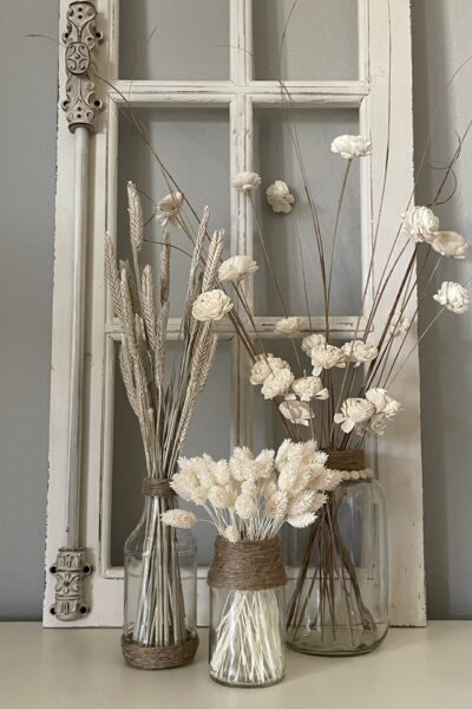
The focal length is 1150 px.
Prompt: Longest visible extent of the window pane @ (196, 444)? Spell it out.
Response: Two hundred eighty-two millimetres

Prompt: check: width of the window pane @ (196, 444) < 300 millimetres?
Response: Yes

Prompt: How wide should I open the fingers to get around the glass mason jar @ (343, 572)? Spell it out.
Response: Ninety-two millimetres

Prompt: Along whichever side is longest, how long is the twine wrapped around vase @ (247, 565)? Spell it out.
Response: Sixty-eight millimetres

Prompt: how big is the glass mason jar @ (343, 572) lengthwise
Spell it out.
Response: Two hundred seven millimetres

